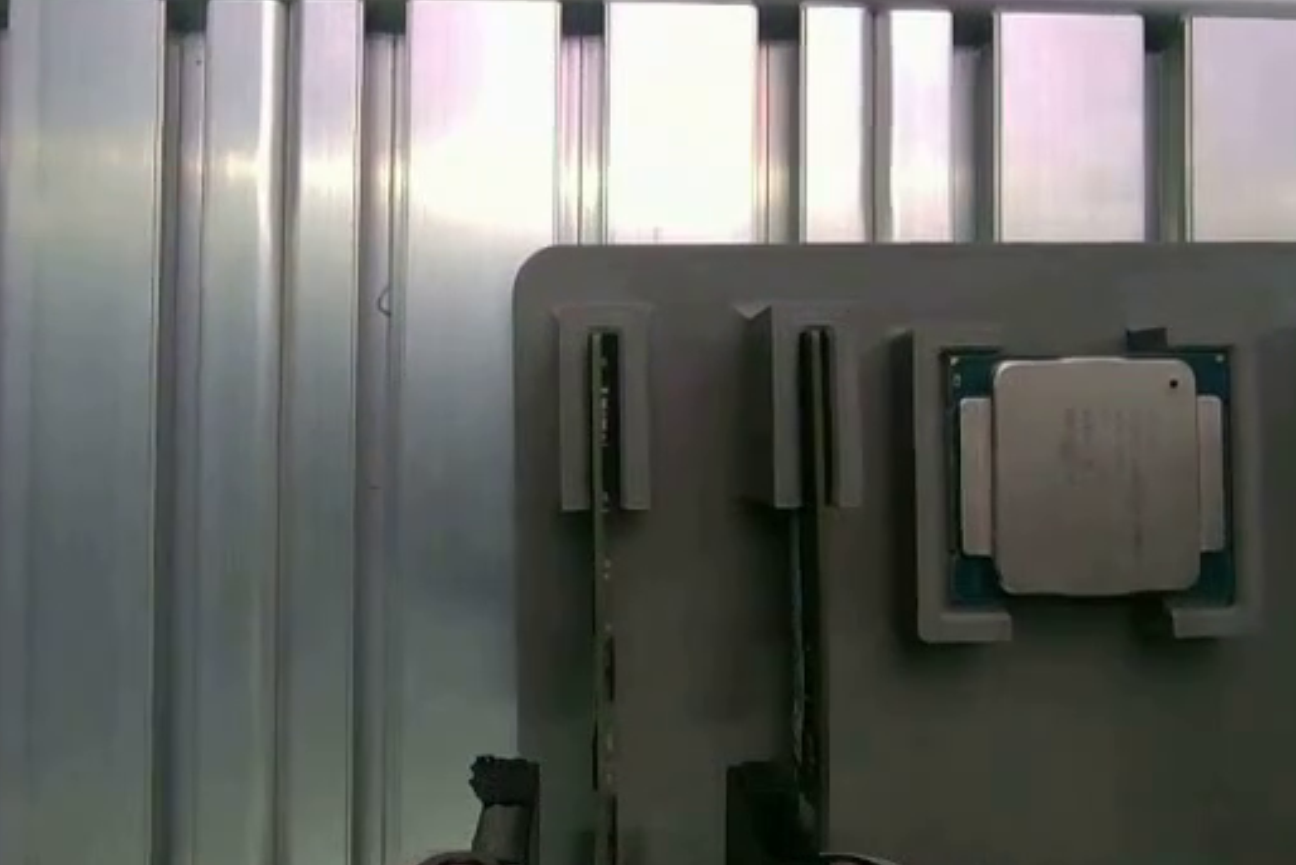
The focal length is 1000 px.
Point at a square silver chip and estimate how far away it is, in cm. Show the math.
Position in the image: (1095, 435)
Endpoints: (1096, 359), (1096, 596)
Span in pixels = 596 - 359 = 237 px
Actual span ≈ 4.3 cm
Distance from the camera = focal length * actual span / span in pixels = 1000 * 4.3 / 237 = 18.1 cm
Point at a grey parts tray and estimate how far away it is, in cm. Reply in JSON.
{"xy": [1133, 725], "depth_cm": 19.1}
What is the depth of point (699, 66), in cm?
20.0
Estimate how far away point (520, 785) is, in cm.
13.5
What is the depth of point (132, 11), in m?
0.198
